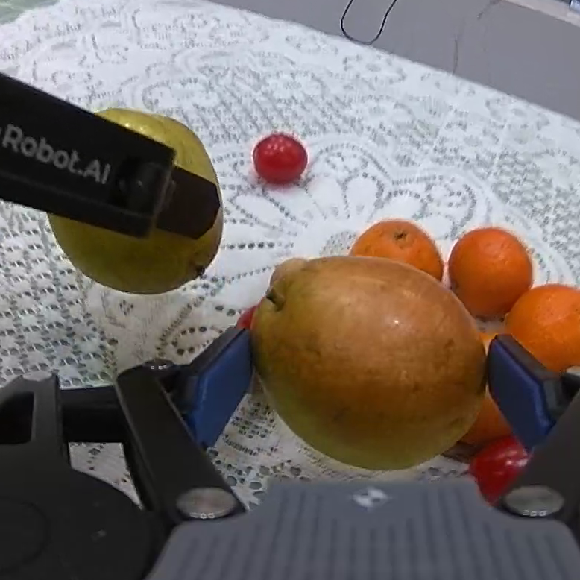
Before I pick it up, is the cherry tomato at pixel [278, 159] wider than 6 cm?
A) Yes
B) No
B) No
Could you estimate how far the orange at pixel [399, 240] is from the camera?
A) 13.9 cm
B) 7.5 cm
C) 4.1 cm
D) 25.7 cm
D) 25.7 cm
